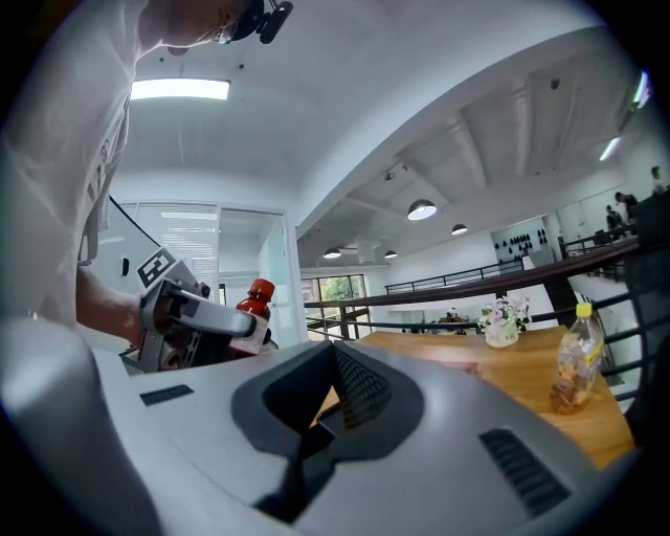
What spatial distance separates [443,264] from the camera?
5.392 m

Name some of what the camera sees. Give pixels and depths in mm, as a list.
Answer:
- held bottle (252, 305): 172 mm

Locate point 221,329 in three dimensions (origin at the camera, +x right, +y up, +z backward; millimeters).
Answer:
(-113, -63, -129)

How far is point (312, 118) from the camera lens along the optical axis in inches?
74.86

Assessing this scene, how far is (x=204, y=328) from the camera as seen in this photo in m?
0.125

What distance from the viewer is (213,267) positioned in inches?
62.47

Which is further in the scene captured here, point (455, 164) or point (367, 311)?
point (367, 311)

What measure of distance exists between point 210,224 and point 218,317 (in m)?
2.222

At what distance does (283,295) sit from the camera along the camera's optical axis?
229.2 centimetres

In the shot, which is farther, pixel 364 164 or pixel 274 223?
pixel 274 223

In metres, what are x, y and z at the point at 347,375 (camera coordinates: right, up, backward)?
(0.007, -0.070, -0.089)

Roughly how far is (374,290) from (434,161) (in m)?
5.482

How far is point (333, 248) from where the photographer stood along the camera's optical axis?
4696mm

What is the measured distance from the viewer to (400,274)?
22.403 ft

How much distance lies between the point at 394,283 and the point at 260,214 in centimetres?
642.9

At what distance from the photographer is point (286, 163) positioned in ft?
8.278

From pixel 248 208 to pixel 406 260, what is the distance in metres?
6.300

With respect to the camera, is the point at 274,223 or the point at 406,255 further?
the point at 406,255
